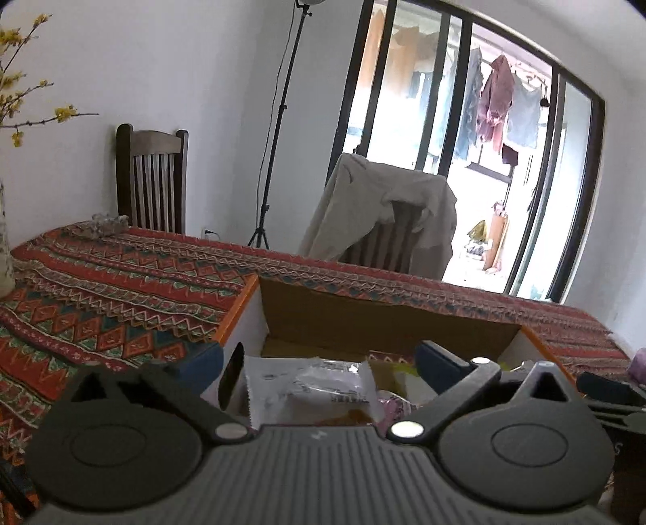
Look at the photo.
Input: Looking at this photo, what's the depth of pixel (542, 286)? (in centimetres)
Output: About 227 cm from the camera.
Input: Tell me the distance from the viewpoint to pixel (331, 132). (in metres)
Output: Close to 1.73 m.
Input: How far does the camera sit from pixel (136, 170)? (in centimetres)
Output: Maybe 68 cm.
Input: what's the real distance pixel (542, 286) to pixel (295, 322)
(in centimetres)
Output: About 288 cm.
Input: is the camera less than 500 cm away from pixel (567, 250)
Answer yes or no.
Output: Yes.
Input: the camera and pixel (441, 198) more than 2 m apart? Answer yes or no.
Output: No.
